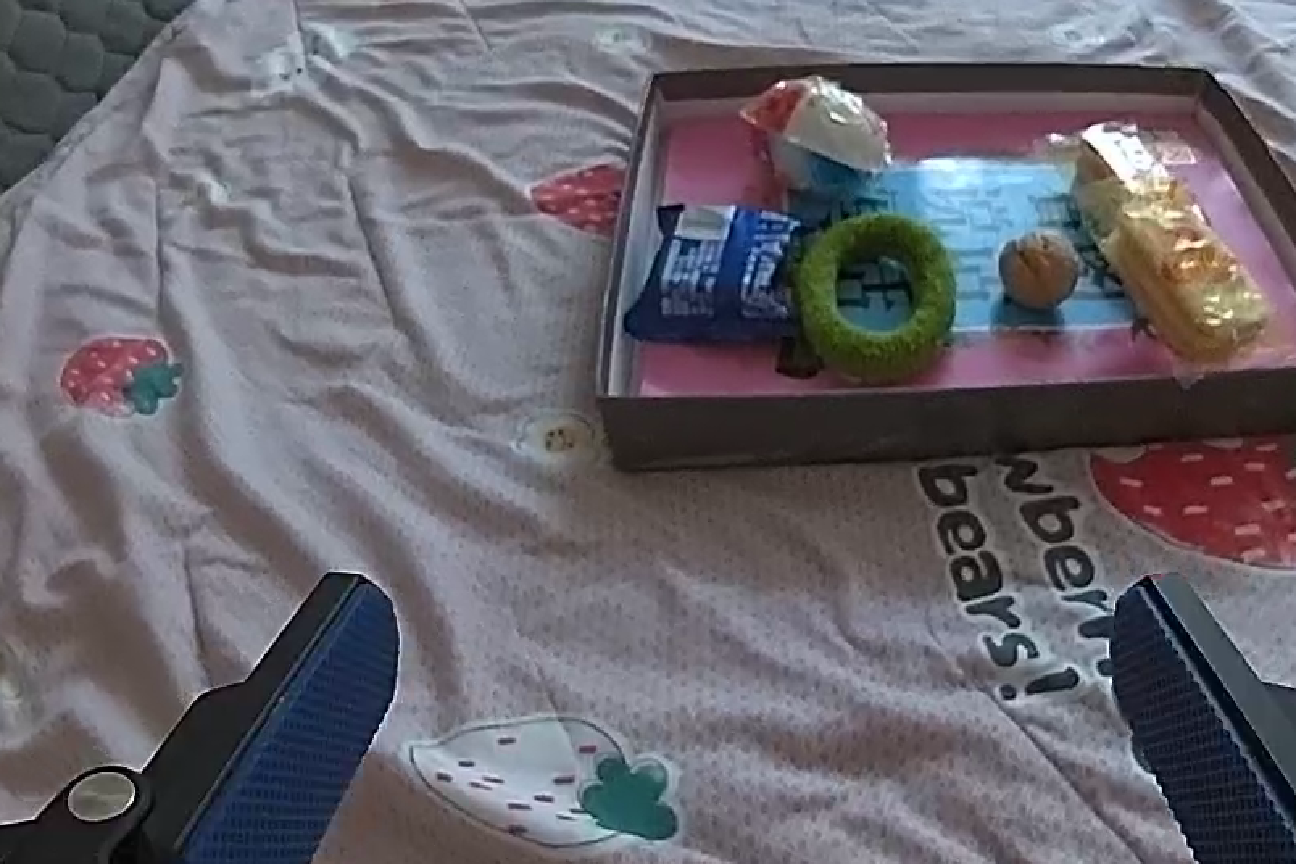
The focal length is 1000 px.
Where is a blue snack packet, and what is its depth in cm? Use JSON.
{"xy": [719, 265], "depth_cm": 40.5}
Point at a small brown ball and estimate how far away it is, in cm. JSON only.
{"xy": [1042, 265], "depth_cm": 39.3}
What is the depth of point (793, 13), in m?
0.61
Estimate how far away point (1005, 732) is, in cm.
26.6
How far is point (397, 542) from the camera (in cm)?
32.5
